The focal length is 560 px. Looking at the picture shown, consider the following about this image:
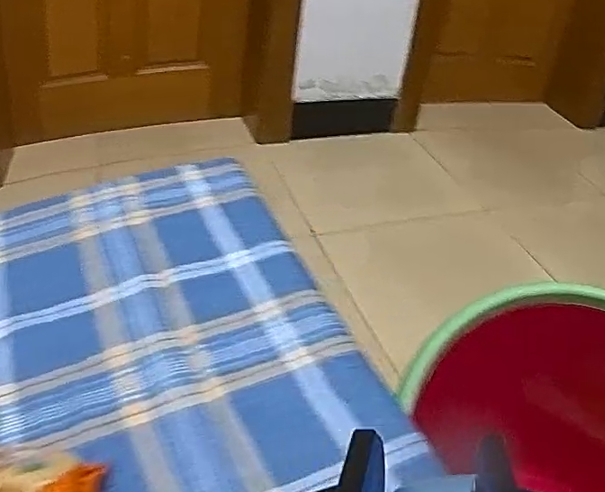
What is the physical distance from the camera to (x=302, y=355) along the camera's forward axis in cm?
27.5

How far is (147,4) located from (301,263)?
1.467 metres

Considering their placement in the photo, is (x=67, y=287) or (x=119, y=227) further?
(x=119, y=227)

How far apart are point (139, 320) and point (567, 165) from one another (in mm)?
1801

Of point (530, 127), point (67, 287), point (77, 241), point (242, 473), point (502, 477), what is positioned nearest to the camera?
point (502, 477)

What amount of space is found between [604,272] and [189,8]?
4.613 ft

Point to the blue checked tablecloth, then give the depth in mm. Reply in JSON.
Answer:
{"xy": [155, 287], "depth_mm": 311}

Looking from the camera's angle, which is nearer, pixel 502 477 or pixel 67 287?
pixel 502 477

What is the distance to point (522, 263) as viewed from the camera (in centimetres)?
128.1

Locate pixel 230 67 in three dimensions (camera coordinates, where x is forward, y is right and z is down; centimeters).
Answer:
(170.9, -25.0, -56.8)

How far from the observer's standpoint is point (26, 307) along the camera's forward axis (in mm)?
296

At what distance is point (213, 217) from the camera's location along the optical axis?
366mm

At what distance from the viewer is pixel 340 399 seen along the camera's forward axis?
0.836ft

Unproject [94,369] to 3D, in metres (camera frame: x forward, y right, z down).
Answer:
(0.265, -0.108, 0.058)

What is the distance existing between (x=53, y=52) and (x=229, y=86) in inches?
23.09

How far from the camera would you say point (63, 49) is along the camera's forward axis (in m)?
1.499

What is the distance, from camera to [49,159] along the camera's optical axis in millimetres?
1570

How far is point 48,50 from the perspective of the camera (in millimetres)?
1480
